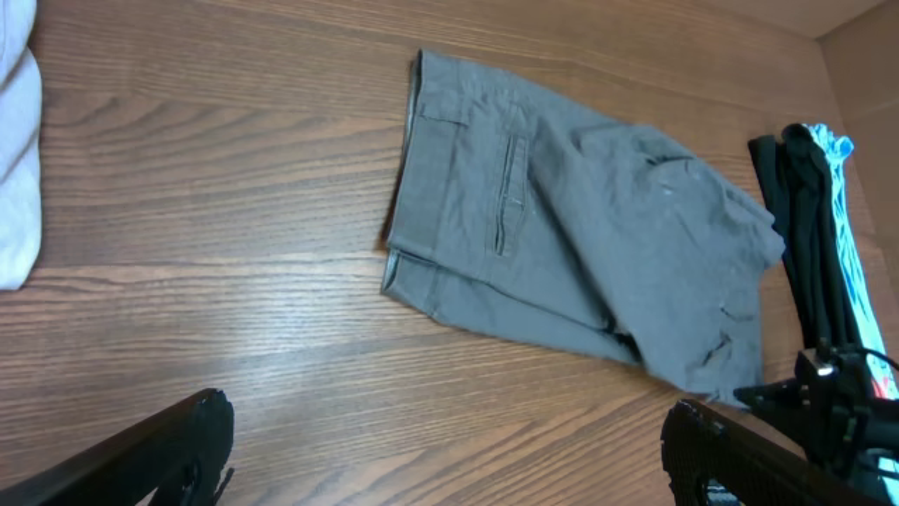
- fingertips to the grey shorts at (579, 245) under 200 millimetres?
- no
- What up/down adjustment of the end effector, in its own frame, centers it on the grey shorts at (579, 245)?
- 123 millimetres down
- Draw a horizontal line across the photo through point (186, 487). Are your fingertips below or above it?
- above
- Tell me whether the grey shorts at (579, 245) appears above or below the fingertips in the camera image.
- above
